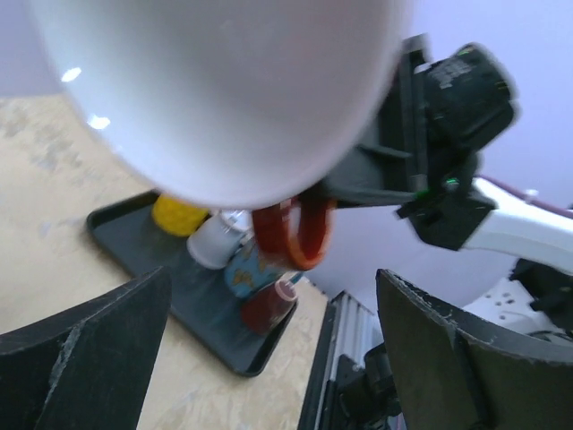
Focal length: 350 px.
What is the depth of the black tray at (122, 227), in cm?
54.5
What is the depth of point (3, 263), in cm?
40.5
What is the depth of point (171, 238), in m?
0.610
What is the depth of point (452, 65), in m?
0.254
